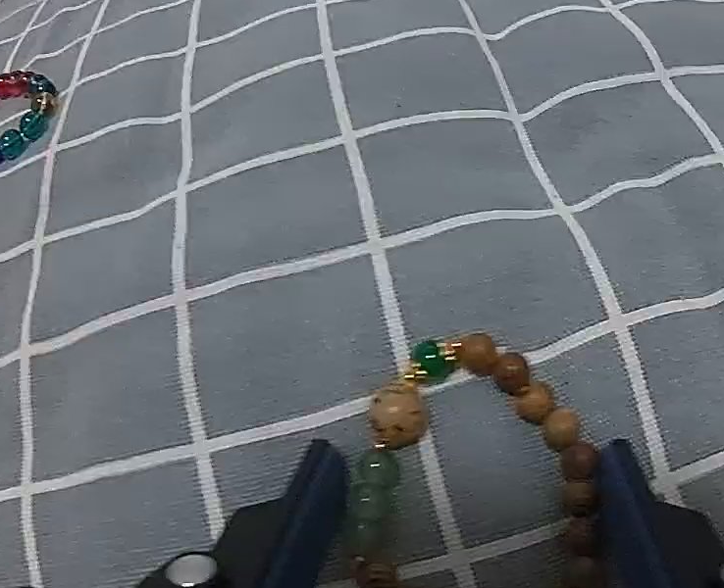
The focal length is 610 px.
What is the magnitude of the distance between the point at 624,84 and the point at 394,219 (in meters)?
0.082

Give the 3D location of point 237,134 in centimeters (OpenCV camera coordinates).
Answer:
(-3.8, -4.7, 17.3)

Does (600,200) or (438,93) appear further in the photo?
(438,93)

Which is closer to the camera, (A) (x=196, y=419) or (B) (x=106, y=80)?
(A) (x=196, y=419)

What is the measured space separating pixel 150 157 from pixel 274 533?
5.04 inches

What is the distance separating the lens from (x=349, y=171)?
158 mm

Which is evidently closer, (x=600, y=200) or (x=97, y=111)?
(x=600, y=200)

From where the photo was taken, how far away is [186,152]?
0.173 meters

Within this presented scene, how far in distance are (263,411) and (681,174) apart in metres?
0.120

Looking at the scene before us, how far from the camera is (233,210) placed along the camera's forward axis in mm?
157

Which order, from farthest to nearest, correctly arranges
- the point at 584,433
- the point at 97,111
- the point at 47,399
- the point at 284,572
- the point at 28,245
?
1. the point at 97,111
2. the point at 28,245
3. the point at 47,399
4. the point at 584,433
5. the point at 284,572

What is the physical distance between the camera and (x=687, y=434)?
0.365ft

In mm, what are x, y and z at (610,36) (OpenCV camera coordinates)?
(77, -84, 170)

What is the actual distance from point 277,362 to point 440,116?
0.082m

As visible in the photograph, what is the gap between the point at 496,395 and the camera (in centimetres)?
12.3

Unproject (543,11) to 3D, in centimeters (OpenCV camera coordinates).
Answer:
(5.8, -9.7, 18.3)

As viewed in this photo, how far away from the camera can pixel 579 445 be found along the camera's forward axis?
4.49 inches

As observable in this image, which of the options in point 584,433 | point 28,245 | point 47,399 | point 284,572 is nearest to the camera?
point 284,572

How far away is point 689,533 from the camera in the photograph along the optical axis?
7.8 centimetres

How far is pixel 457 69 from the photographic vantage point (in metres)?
0.173

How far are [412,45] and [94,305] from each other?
0.123 metres

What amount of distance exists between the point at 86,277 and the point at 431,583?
0.117 meters

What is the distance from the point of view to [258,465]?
4.88 inches
